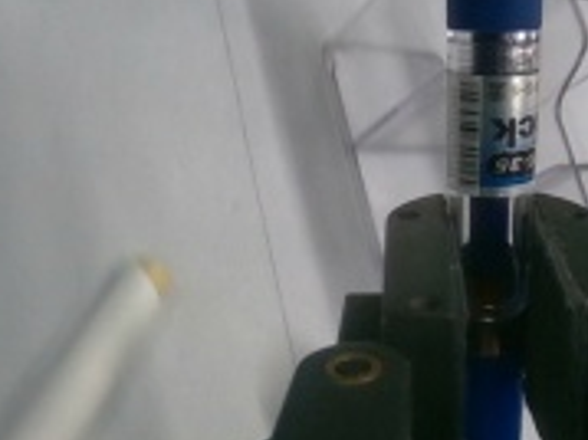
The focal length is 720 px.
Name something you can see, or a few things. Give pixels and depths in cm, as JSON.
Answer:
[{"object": "blue pen", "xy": [494, 21], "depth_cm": 8.6}]

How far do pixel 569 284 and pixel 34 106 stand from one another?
16.4cm

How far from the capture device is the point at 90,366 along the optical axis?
17.3 cm

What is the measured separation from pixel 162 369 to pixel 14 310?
37mm

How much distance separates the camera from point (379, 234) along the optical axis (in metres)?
0.237

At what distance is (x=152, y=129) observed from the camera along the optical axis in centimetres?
21.5

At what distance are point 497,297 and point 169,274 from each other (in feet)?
0.402

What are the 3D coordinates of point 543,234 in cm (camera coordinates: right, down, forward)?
(3.2, 0.2, 8.8)

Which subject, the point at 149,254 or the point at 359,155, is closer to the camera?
the point at 149,254

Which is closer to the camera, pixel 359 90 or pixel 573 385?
pixel 573 385

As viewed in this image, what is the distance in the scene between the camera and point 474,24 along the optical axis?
8.7cm

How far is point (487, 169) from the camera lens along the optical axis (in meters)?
0.092

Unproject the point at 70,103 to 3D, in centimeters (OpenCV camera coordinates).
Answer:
(-5.9, -3.2, 20.7)

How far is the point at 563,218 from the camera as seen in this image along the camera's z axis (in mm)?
92

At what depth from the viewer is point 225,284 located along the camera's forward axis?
207mm

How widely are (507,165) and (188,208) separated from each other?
0.132 meters

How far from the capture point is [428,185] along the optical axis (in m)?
0.256

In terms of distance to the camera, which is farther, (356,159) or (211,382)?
(356,159)
